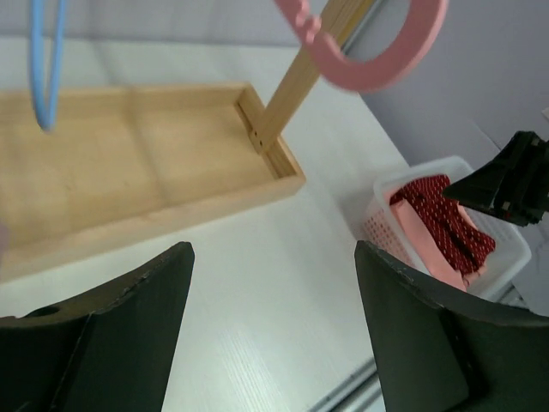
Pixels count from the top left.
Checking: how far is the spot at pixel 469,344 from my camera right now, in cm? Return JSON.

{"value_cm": 6.1}

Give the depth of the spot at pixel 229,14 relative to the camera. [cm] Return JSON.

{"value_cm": 70.4}

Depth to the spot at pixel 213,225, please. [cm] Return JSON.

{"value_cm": 52.3}

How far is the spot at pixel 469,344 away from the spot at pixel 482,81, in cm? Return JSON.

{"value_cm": 85.4}

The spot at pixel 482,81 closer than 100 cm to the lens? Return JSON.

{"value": true}

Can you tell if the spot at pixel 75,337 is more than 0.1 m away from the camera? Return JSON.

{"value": false}

